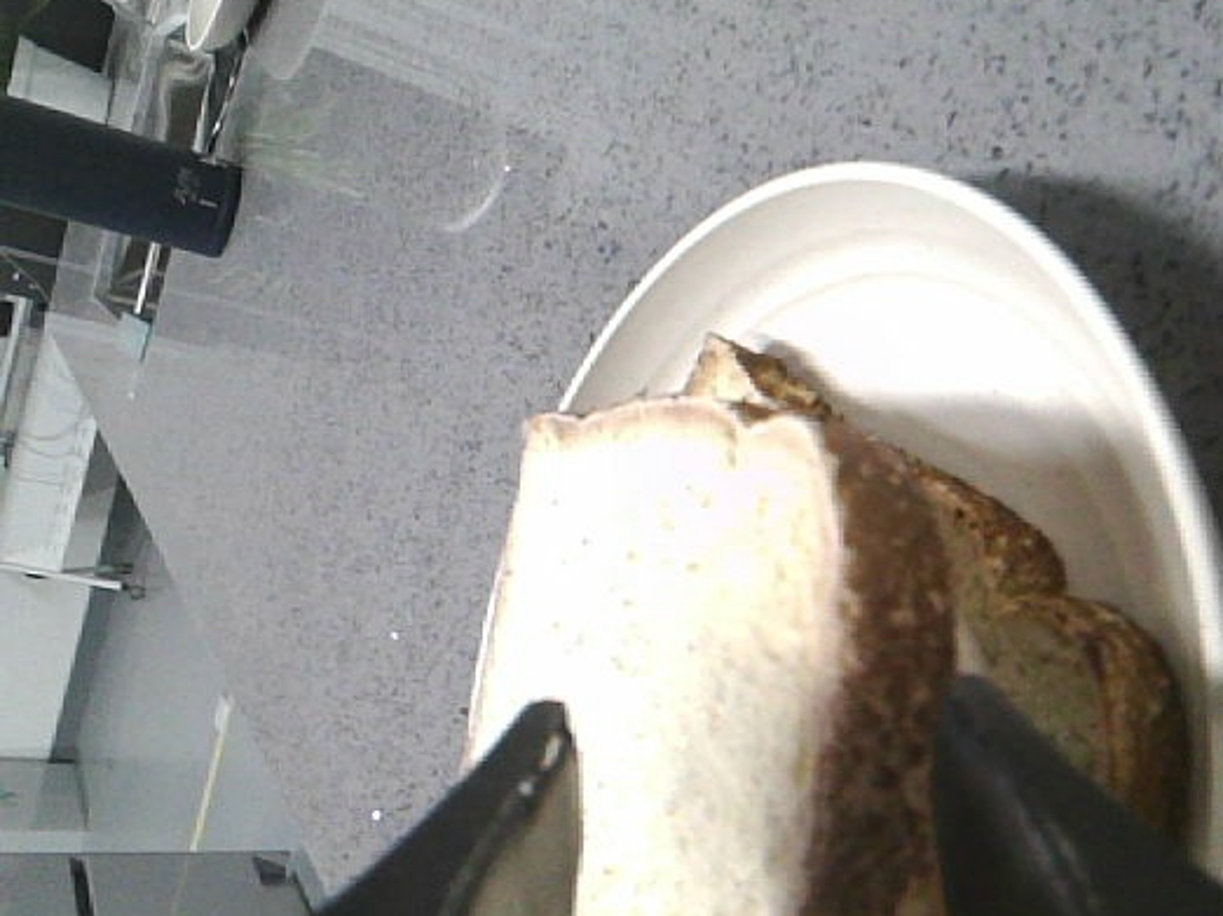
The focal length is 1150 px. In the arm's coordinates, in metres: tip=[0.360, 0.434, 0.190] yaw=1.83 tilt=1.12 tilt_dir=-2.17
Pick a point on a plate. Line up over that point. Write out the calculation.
Plate: at (954, 331)
Spot straight below the gripper: (1145, 811)
Gap right in the picture ≈ -0.027 m
Gap up in the picture ≈ 0.084 m
Picture right, in the arm's axes = (cos(yaw), sin(yaw)) = (cos(1.83), sin(1.83)) = (-0.256, 0.967)
Picture up, in the arm's axes = (-sin(yaw), cos(yaw)) = (-0.967, -0.256)
Move = gap right * picture right + gap up * picture up = -0.027 * (-0.256, 0.967) + 0.084 * (-0.967, -0.256) = (-0.074, -0.048) m
Target = tip + move = (0.360, 0.434) + (-0.074, -0.048) = (0.286, 0.386) m
Distance to move = sqrt((-0.074)^2 + (-0.048)^2) = 0.088 m
Lined up to begin with (within 0.02 m)? 0.088 >= 0.02, so no
